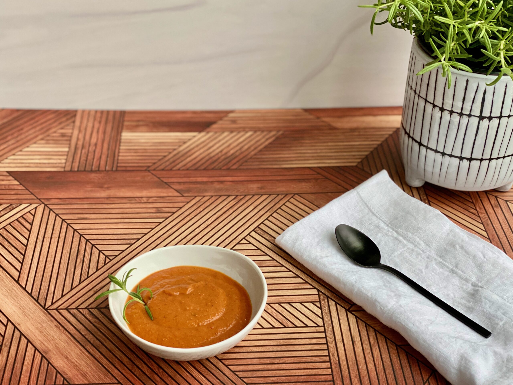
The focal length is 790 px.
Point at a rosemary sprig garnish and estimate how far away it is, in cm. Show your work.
Pixel: (131, 293)
Edges: (108, 276), (153, 316)
Apparent span = sqrt((153 - 108)^2 + (316 - 276)^2) = 60 px
Real span: about 4.4 cm
Depth = focal length * real span / apparent span = 790 * 4.4 / 60 = 57.9 cm
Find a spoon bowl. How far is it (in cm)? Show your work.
Pixel: (358, 246)
Edges: (336, 227), (379, 264)
Apparent span = sqrt((379 - 336)^2 + (264 - 227)^2) = 57 px
Real span: about 4.7 cm
Depth = focal length * real span / apparent span = 790 * 4.7 / 57 = 65.1 cm
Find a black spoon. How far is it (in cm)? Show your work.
Pixel: (373, 258)
Edges: (335, 230), (489, 335)
Apparent span = sqrt((489 - 335)^2 + (335 - 230)^2) = 186 px
Real span: about 15.1 cm
Depth = focal length * real span / apparent span = 790 * 15.1 / 186 = 64.1 cm
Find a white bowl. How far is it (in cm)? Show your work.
Pixel: (192, 258)
Edges: (109, 303), (264, 280)
Apparent span = sqrt((264 - 109)^2 + (303 - 280)^2) = 157 px
Real span: about 12.0 cm
Depth = focal length * real span / apparent span = 790 * 12.0 / 157 = 60.4 cm
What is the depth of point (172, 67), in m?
0.860
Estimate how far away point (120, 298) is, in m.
0.579
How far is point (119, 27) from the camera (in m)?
0.831
